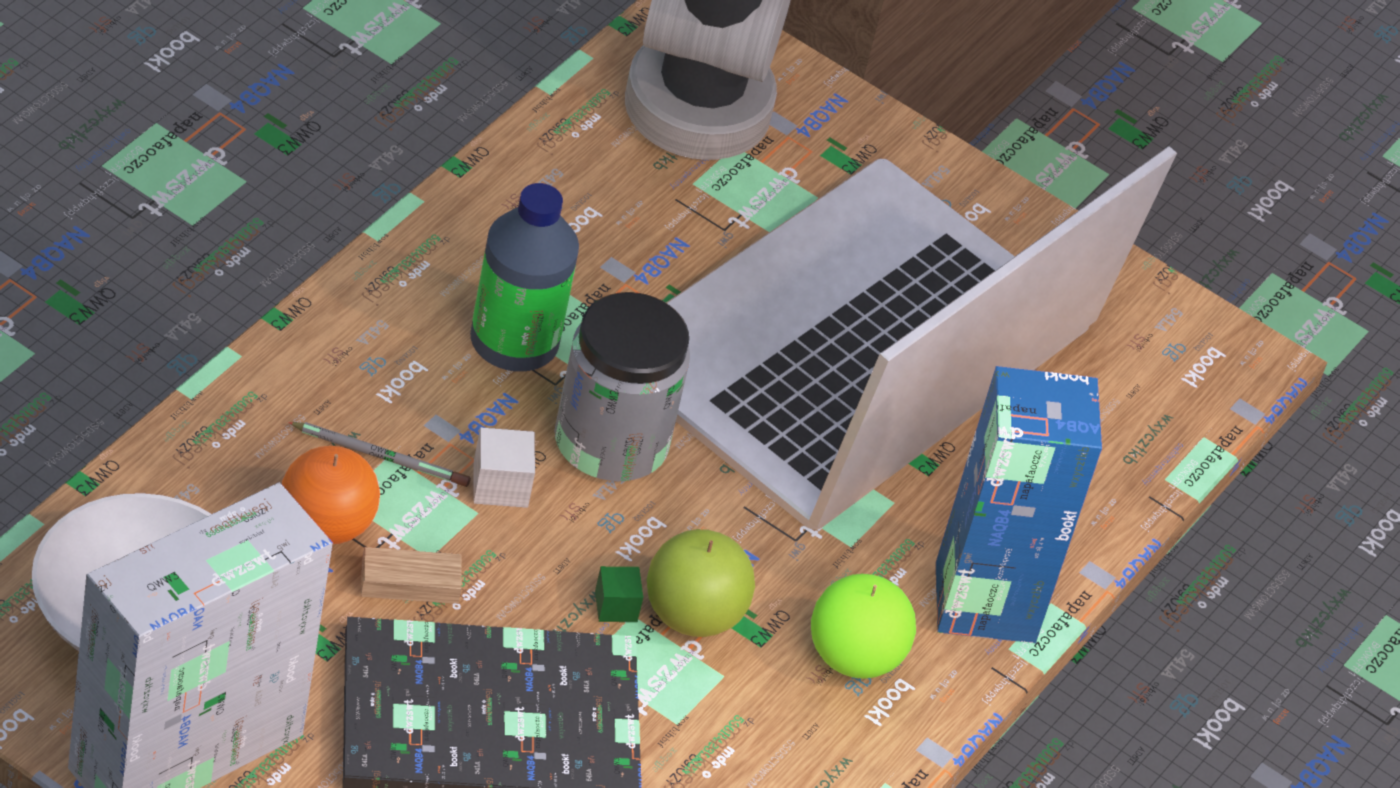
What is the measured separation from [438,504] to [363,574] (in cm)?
9.7

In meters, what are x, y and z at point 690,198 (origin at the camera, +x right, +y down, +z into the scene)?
(-0.007, -0.146, 3.423)

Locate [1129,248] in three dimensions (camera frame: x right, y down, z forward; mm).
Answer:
(311, -105, 3325)

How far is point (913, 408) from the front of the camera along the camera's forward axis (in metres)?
3.19

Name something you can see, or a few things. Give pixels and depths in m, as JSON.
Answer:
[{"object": "bottle", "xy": [525, 283], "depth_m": 3.212}, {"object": "box", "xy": [1017, 504], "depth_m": 3.077}]

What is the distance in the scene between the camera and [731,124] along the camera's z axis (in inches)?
135.12

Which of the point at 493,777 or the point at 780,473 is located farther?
the point at 780,473

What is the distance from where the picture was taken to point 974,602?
3154 millimetres

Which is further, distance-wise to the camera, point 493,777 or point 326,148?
point 326,148

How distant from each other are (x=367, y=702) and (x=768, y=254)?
0.53m

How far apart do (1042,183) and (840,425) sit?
4.346 ft

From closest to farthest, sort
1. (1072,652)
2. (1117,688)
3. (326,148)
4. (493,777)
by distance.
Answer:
(493,777), (1072,652), (1117,688), (326,148)

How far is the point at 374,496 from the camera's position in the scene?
3.12 metres

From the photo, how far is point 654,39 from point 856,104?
20.3cm

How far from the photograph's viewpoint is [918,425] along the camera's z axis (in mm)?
3228

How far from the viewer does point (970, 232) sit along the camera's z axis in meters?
3.43

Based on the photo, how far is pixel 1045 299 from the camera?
3.25 m

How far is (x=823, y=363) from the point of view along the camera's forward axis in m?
3.31
